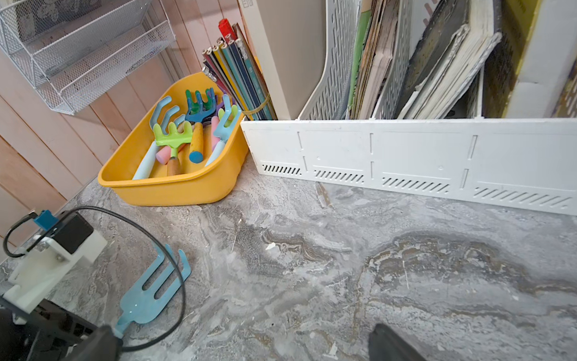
Find the distance between point (228,109) and the camera. Give it in inches. Answer: around 19.7 inches
Find the distance between point (190,297) and the camera. Give it in inches. Answer: around 11.6 inches
Find the distance between point (504,163) and the camera. Give it in inches. Answer: around 10.5 inches
Find the distance between point (59,251) and the camera. Give it in inches. Answer: around 7.8 inches
Find the distance between point (350,341) and the camera. Give it in inches. Answer: around 9.3 inches
Find the distance between point (435,10) and the camera. Give it in inches. Answer: around 16.7 inches
